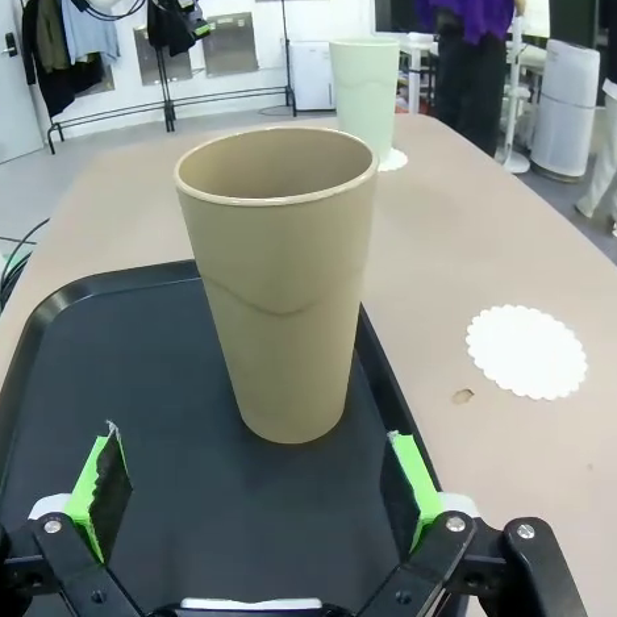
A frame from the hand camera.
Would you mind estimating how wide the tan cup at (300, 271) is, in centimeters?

7.0 centimeters.

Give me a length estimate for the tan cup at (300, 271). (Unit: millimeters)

164 millimeters.

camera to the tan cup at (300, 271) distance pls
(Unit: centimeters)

18.1 centimeters.

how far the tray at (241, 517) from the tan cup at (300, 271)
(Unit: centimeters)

13.5 centimeters.

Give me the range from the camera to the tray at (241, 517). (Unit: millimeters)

234 millimeters.

